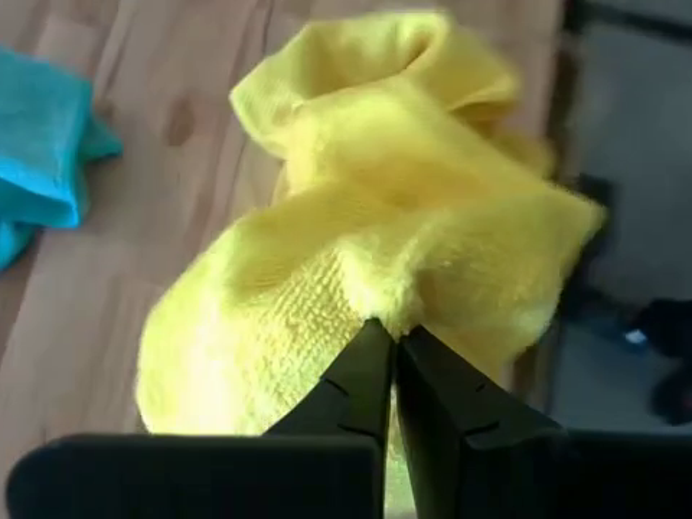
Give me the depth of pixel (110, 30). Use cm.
Looks like 32.9 centimeters.
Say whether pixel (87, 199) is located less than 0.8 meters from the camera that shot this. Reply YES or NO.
YES
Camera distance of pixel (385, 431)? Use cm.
Close to 6.3 centimeters.
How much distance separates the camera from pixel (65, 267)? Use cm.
That's 29.8 centimeters.
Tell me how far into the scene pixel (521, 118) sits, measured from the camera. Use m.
Estimated at 0.338 meters.
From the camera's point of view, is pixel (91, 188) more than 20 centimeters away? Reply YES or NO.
YES
